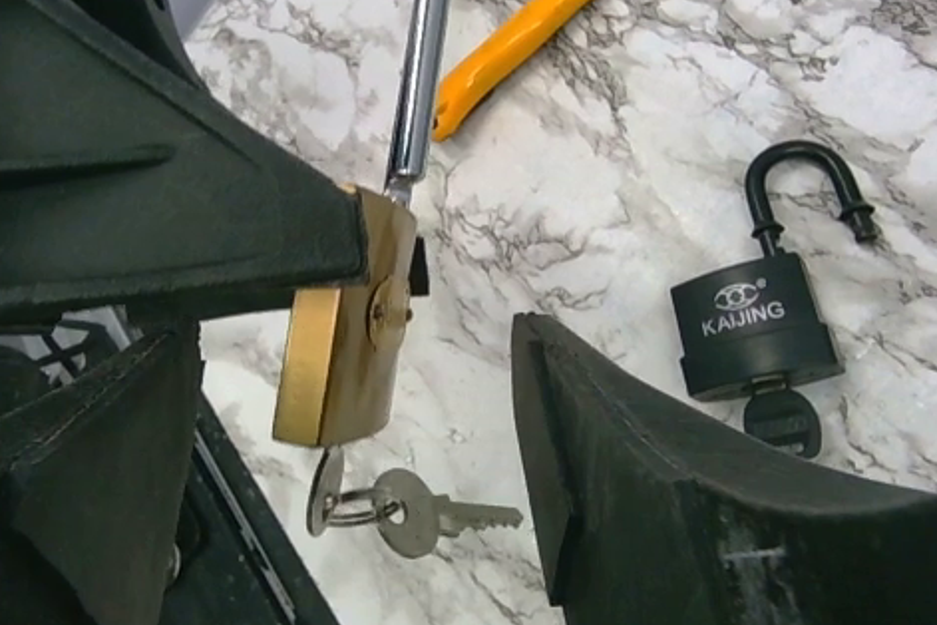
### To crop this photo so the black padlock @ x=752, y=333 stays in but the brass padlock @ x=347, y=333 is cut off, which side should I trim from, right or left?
left

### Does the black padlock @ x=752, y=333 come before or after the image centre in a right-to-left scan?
before

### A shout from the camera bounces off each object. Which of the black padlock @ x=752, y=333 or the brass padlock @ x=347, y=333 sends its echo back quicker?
the brass padlock

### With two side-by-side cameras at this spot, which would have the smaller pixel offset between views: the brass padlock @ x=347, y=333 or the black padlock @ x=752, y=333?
the black padlock

